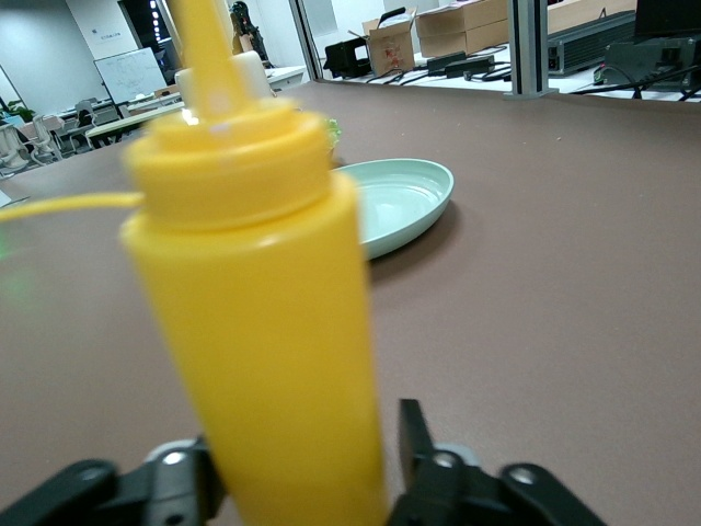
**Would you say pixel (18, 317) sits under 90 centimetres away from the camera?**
yes

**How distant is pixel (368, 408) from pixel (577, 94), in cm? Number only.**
63.9

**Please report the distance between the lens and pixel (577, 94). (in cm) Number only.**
59.1

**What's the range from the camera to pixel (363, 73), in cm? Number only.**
143.5

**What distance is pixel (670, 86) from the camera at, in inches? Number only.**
20.6

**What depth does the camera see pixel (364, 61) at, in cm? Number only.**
143.0

